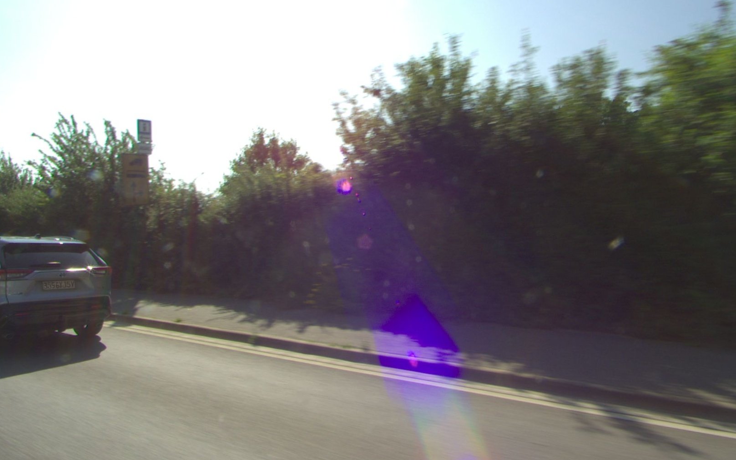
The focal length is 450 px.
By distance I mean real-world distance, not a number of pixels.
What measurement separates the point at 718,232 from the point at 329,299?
6437mm

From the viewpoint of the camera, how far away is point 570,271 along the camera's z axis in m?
7.19

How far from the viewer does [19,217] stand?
1684cm

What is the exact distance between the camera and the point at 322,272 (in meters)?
9.83

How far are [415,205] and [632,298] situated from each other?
3937 mm

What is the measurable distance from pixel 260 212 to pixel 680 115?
8540mm

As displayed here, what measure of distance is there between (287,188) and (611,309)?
7174 millimetres

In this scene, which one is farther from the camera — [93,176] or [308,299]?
[93,176]

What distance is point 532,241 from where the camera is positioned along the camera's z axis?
24.8 ft

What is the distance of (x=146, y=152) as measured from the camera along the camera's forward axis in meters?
13.8

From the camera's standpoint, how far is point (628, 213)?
6.88 m

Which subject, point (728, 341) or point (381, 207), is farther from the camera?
point (381, 207)

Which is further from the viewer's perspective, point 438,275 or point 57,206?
point 57,206

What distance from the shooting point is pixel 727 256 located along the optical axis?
6.17 metres

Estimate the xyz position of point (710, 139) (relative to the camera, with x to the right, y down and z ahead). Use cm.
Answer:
(469, -119, 611)

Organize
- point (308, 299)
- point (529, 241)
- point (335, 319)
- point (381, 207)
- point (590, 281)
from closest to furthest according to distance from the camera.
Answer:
point (590, 281) < point (529, 241) < point (335, 319) < point (381, 207) < point (308, 299)

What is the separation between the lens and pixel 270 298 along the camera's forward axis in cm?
1040

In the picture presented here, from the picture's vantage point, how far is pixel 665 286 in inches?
261

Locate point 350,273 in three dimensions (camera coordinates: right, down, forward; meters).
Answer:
(-0.36, 0.89, 9.48)

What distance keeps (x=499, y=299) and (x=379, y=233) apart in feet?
8.79

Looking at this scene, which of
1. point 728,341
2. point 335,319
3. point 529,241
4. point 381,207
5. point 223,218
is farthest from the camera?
point 223,218

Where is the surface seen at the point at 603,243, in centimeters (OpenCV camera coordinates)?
(371, 20, 698)

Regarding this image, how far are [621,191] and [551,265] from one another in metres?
1.51
